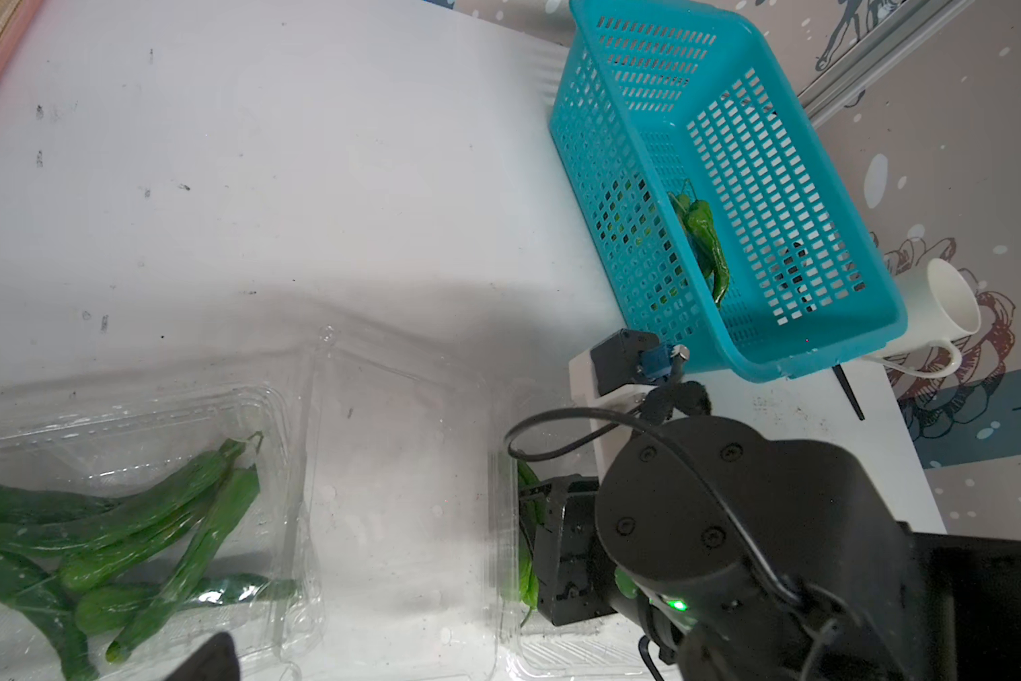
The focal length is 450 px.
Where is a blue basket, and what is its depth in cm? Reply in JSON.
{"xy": [679, 110], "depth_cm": 53.6}
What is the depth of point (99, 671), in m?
0.233
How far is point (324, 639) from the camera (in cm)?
27.2
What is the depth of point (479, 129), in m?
0.443
